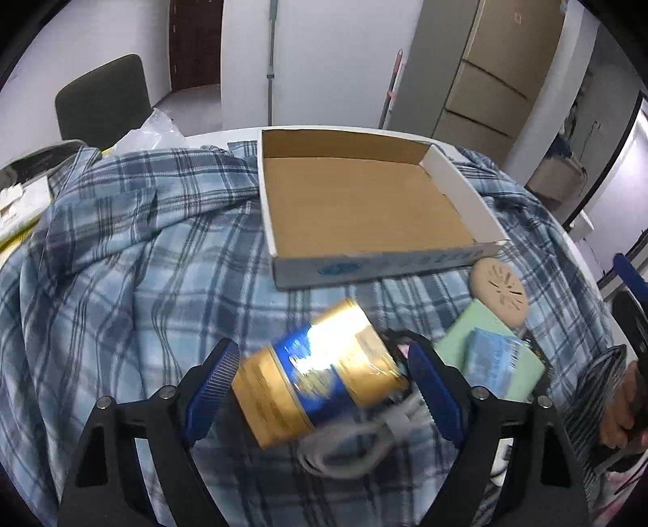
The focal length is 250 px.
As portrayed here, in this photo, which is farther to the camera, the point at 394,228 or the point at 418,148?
the point at 418,148

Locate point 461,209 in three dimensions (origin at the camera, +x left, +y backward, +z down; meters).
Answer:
(-0.173, -0.273, -0.081)

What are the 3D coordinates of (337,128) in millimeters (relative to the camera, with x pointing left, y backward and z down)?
(-24, -376, -250)

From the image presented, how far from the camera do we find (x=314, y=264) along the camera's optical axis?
16.2cm

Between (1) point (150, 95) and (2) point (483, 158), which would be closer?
(2) point (483, 158)

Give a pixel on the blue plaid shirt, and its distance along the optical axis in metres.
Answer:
[122, 264], 0.156 metres

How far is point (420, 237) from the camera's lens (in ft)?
0.785

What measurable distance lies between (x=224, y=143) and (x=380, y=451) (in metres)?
0.386

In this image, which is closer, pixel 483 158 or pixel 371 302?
pixel 371 302

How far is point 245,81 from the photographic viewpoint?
0.920 metres

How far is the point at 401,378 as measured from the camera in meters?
0.115

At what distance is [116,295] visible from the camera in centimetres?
14.0

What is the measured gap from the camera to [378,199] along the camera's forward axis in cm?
26.1

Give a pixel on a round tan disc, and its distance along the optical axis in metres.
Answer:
(500, 292), 0.200 metres

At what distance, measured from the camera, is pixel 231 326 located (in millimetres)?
159

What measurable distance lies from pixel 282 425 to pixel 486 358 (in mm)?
135

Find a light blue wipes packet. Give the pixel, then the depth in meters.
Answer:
(490, 357), 0.132 meters

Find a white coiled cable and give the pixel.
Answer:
(361, 442)

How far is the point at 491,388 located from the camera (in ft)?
0.390

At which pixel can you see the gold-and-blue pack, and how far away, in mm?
(320, 377), 118 mm

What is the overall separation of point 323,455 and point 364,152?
324 mm

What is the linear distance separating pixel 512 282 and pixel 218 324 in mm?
280

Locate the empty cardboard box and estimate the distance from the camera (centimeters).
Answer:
(365, 203), 25.3 centimeters
